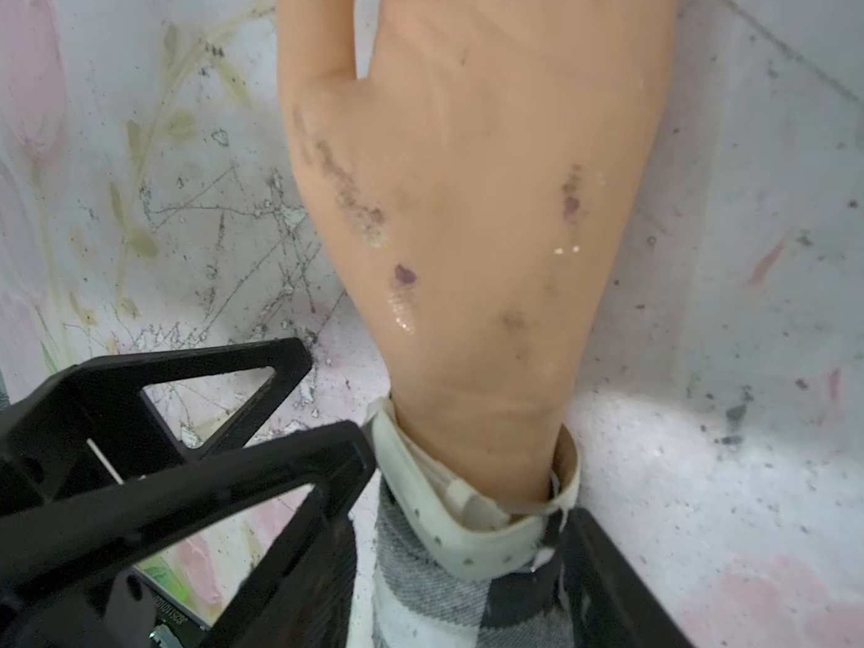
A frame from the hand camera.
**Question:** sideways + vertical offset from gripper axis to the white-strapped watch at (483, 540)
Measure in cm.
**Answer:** To aim the arm at the white-strapped watch at (483, 540), jog it 0.6 cm to the right and 0.1 cm down.

